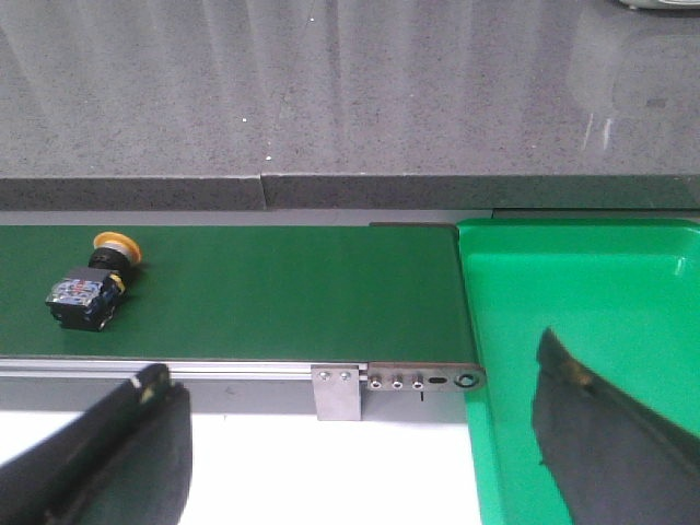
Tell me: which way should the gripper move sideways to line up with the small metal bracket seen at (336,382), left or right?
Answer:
left
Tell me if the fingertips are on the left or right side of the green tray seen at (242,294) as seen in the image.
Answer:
right
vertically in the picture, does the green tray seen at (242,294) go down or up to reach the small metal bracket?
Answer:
down
